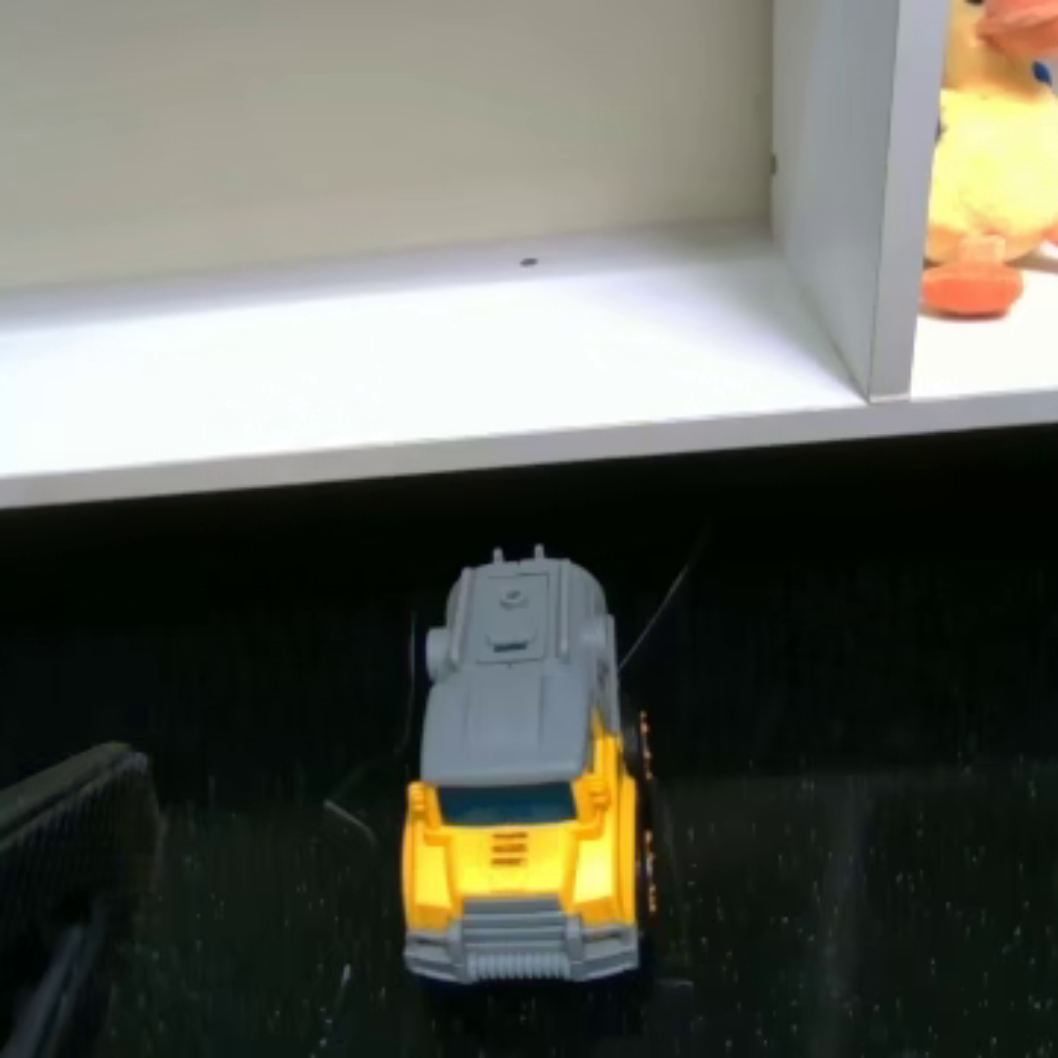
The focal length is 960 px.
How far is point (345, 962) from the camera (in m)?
0.252
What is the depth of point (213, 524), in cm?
44.4
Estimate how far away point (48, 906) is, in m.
0.081
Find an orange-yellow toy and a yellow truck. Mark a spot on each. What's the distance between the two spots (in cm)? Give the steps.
Orange-yellow toy: pixel (1009, 157), depth ≈ 32.3 cm
Yellow truck: pixel (527, 871), depth ≈ 21.7 cm
Offset across the image ≈ 26.1 cm
Depth offset = 32.3 − 21.7 = 10.6 cm
Straight-line distance = √(offset across the image² + depth offset²) = √(26.1² + 10.6²) = 28.2 cm
